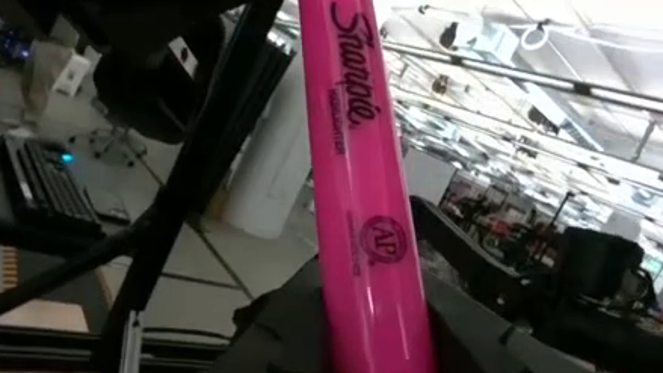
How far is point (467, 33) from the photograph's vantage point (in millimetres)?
4766

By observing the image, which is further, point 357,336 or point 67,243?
point 67,243

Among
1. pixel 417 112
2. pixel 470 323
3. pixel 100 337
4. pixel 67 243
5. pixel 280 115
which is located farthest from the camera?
pixel 417 112

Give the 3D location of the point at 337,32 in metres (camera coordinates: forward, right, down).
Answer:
(0.099, 0.001, -0.031)

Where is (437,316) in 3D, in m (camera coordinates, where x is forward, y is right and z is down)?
(0.080, 0.017, 0.021)

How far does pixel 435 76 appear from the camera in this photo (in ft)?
16.69

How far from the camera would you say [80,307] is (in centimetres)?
83.1

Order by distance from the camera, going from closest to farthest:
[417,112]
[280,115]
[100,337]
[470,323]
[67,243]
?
[470,323]
[100,337]
[67,243]
[280,115]
[417,112]

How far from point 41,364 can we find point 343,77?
73.5cm

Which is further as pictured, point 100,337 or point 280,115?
point 280,115

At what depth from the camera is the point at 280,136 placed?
3.98 metres

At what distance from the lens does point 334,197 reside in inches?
3.51

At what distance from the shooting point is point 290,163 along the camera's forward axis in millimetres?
4069

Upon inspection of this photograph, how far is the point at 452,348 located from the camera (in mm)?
72

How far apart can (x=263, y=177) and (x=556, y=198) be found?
2884 mm

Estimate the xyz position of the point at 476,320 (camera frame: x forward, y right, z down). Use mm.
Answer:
(76, 23, 21)

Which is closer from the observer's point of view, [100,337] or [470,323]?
[470,323]

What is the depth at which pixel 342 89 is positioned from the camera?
96 mm

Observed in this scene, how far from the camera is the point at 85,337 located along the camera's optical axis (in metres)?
0.74

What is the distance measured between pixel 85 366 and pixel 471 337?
29.97 inches

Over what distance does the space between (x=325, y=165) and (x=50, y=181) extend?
3.742 ft

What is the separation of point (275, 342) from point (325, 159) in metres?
0.04
